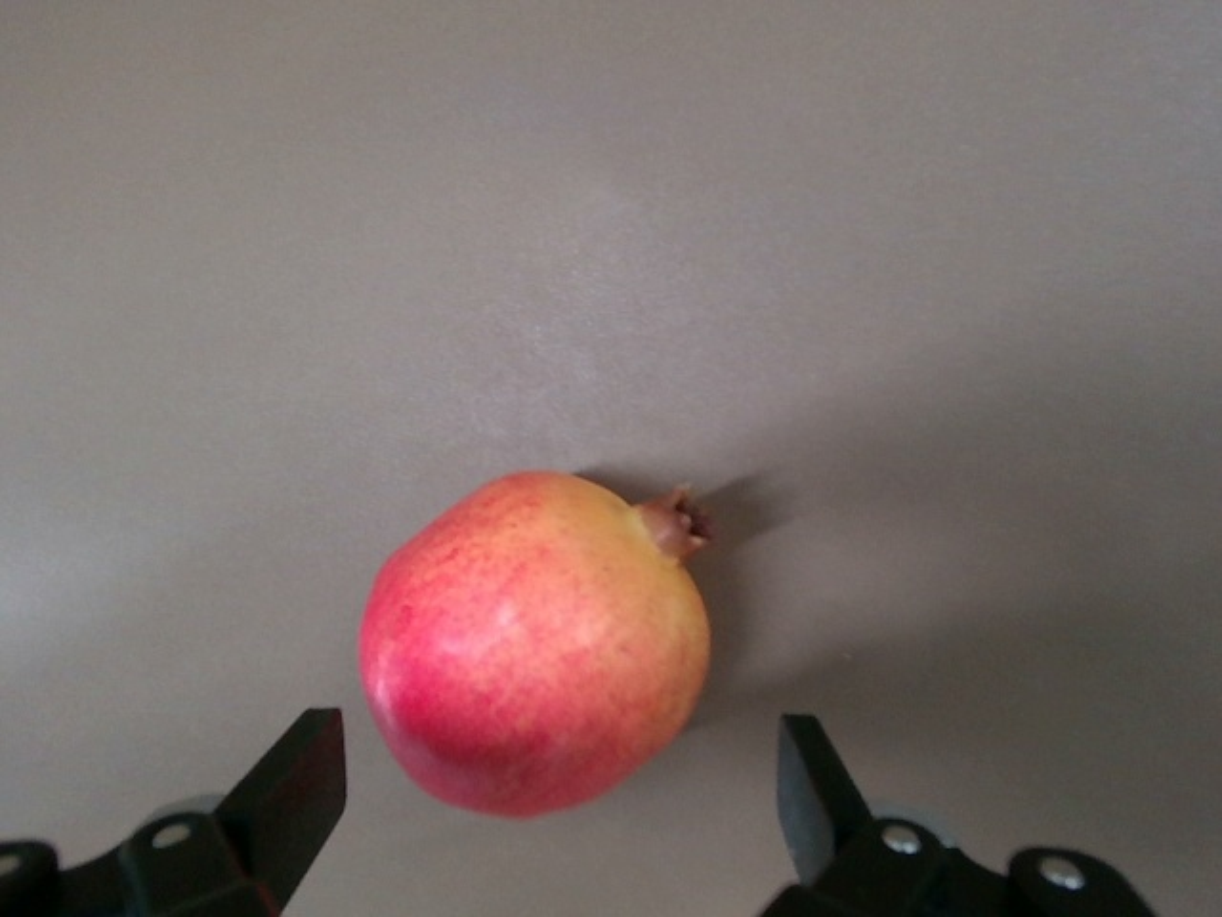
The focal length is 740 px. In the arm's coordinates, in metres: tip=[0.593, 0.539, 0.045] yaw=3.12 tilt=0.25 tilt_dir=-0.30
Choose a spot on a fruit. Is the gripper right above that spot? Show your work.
Fruit: at (537, 640)
Spot straight below the gripper: (567, 730)
Offset right in the picture ≈ 0.003 m
Offset up in the picture ≈ 0.028 m
Picture right, in the arm's axes = (cos(yaw), sin(yaw)) = (cos(3.12), sin(3.12)) = (-1.000, 0.022)
Picture up, in the arm's axes = (-sin(yaw), cos(yaw)) = (-0.022, -1.000)
Move = offset right · picture right + offset up · picture up = 0.003 · (-1.000, 0.022) + 0.028 · (-0.022, -1.000) = (-0.004, -0.028) m
Target = tip + move = (0.593, 0.539) + (-0.004, -0.028) = (0.589, 0.511) m
Length of the move = √((-0.004)² + (-0.028)²) = 0.028 m
Lined up (within 0.02 m)? 0.028 ≥ 0.02, so no
